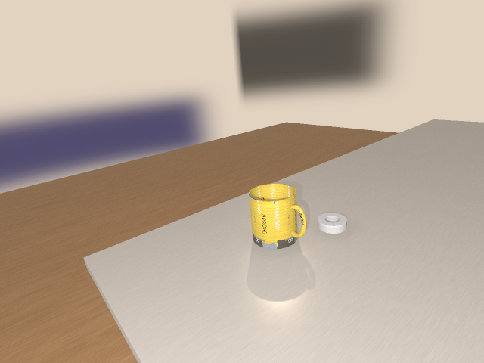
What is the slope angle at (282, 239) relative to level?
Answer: about 90°
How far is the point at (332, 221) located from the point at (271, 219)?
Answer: about 17.9 cm
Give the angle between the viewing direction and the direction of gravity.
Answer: about 70°
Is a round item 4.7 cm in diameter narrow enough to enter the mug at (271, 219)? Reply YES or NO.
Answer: YES
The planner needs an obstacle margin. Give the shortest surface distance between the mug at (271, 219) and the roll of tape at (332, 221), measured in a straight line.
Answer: about 5.3 cm
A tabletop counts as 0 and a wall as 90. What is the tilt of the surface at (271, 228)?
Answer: about 90°
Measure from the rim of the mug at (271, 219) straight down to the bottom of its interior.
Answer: about 9.8 cm
